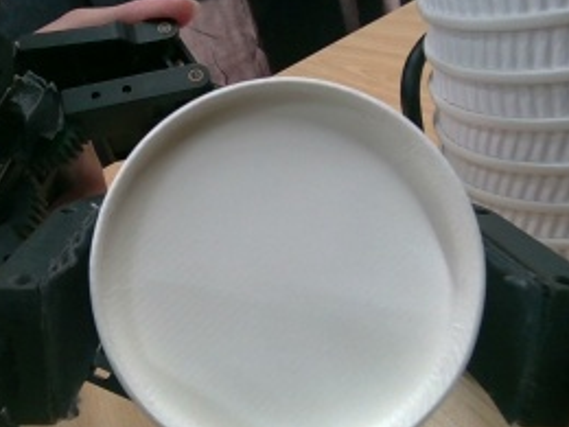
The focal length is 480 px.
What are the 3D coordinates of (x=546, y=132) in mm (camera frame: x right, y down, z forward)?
(73, -23, 142)

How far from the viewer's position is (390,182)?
3.05 inches

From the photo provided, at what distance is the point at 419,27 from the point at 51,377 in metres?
0.57

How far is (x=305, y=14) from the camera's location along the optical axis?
1398 mm

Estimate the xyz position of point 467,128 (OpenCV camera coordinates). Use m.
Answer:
(0.058, -0.027, 0.159)

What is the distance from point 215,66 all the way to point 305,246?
4.345 feet

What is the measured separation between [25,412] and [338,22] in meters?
1.55

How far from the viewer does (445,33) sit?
0.484 feet

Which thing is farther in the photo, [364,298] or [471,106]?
[471,106]

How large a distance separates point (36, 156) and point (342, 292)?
0.347 feet

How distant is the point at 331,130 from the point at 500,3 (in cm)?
8.0

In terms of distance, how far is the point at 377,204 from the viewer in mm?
77

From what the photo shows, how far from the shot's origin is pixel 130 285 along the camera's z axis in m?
0.07

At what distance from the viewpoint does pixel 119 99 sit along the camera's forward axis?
0.14m

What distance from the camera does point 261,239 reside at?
0.241 feet

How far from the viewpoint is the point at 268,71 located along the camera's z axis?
1.42 m

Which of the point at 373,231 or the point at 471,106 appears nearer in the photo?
the point at 373,231

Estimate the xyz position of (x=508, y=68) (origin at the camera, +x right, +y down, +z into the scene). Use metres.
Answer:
(0.060, -0.039, 0.136)

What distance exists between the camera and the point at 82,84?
0.15 metres

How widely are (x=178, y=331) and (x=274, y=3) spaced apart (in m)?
1.40

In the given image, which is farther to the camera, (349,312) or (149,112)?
(149,112)
